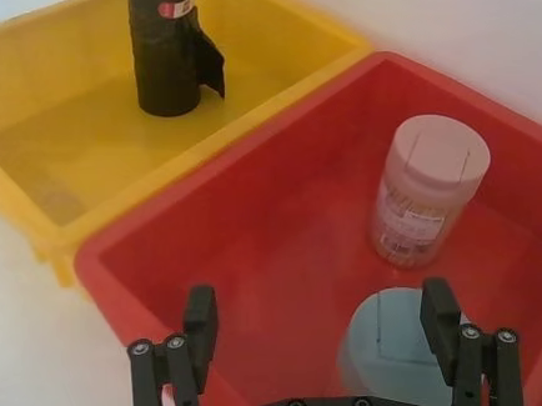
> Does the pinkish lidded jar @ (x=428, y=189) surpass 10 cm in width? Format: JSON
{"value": false}
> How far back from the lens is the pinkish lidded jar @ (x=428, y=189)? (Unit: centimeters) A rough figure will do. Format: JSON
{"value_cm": 24}
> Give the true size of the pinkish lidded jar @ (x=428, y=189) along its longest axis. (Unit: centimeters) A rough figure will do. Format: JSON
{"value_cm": 9}
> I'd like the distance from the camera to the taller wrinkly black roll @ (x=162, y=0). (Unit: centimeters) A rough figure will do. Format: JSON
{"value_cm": 29}
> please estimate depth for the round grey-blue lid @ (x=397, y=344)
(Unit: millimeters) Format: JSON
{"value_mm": 174}
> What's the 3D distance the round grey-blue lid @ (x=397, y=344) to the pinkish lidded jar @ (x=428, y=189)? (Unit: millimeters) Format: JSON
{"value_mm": 92}
